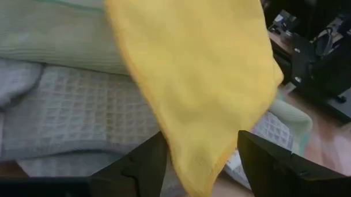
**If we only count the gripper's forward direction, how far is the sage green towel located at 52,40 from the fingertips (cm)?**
About 4.4 cm along the axis.

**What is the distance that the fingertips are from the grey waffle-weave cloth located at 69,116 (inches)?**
That's about 3.2 in.

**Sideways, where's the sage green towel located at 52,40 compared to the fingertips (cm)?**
Something like 10.5 cm left.

